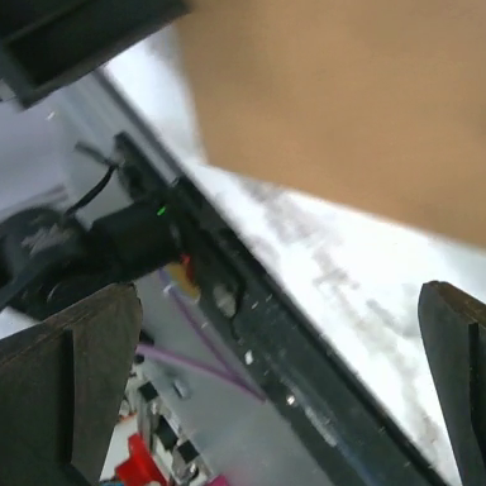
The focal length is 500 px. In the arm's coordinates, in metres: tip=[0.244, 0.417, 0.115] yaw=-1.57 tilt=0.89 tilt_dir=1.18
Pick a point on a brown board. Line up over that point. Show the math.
Brown board: at (477, 82)
Where the gripper would land: (463, 187)
Error right in the image ≈ -0.001 m
Error up in the image ≈ 0.043 m
Image right, in the arm's axes = (cos(yaw), sin(yaw)) = (cos(-1.57), sin(-1.57)) = (0.001, -1.000)
Image up, in the arm's axes = (-sin(yaw), cos(yaw)) = (1.000, 0.001)
Move = error right × image right + error up × image up = -0.001 × (0.001, -1.000) + 0.043 × (1.000, 0.001) = (0.043, 0.001) m
Target = tip + move = (0.244, 0.417) + (0.043, 0.001) = (0.287, 0.418) m
Distance to move = √(0.043² + 0.001²) = 0.043 m
Lined up already (within 0.02 m)? 0.043 ≥ 0.02, so no
